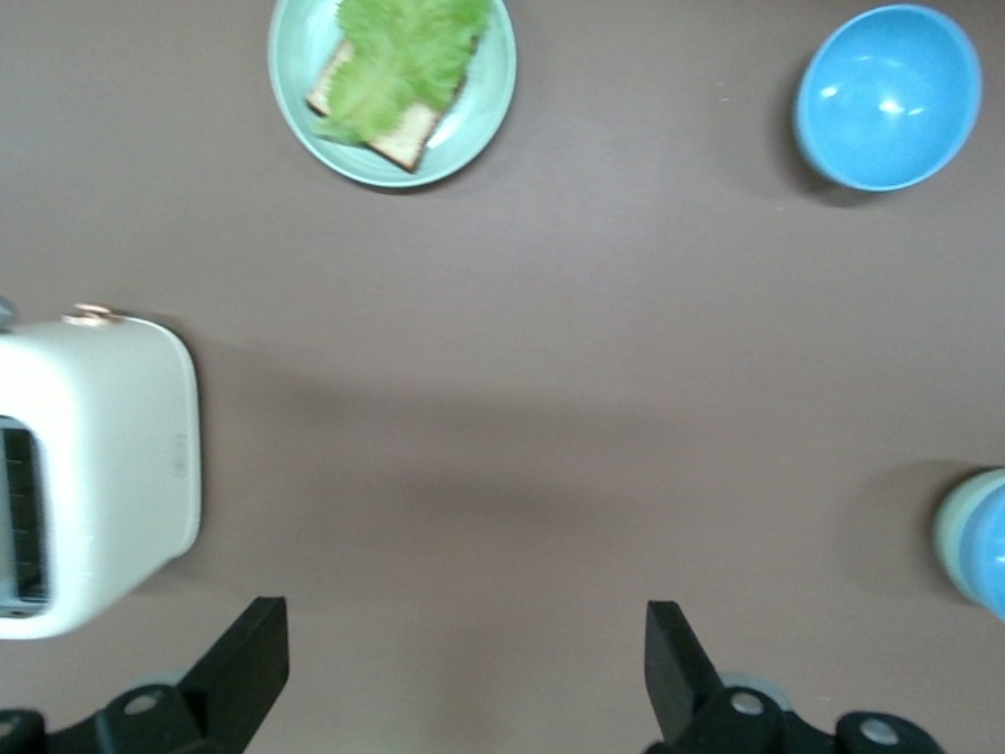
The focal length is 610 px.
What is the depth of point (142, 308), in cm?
55.4
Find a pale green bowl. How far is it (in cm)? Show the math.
Pixel: (947, 542)
Endpoints: (968, 478), (968, 599)
Span in pixels = 599 − 478 = 121 px
Actual span ≈ 10.6 cm
Depth = focal length × actual span / span in pixels = 610 × 10.6 / 121 = 53.4 cm
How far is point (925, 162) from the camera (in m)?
0.486
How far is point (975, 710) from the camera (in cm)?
60.6
